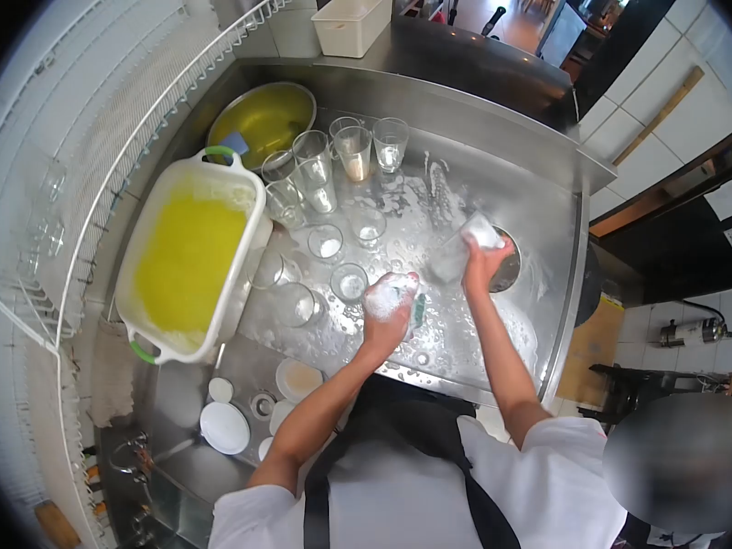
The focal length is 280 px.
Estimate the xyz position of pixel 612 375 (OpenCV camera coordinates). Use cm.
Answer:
(178.8, 72.9, 134.8)

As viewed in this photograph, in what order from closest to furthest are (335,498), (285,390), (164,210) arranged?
(335,498) → (164,210) → (285,390)

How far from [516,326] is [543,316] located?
90 mm

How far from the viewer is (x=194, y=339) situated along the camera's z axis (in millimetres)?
510

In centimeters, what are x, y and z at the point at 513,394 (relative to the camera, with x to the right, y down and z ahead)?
(24.4, 20.1, 39.2)

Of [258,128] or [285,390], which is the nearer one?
[258,128]

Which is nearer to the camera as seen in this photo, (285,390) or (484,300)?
(484,300)

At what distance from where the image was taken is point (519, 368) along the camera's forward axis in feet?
1.365

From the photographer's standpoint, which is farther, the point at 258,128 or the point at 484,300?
the point at 258,128

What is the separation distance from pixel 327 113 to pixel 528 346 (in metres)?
0.921

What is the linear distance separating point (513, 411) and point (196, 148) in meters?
0.989

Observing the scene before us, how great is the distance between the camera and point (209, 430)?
92.8 cm

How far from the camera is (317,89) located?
2.815 ft

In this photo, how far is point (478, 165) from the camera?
727 millimetres

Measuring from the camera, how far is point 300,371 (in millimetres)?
929

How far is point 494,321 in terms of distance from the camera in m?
0.456

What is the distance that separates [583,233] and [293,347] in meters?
0.867

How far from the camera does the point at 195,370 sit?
0.938 m

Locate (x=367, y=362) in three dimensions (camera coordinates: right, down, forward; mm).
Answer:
(1, 117, 362)

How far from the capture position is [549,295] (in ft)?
2.132

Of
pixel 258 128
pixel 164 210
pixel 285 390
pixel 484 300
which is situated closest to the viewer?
pixel 484 300

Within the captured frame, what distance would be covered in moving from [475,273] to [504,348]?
0.472 feet

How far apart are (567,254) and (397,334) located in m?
0.632
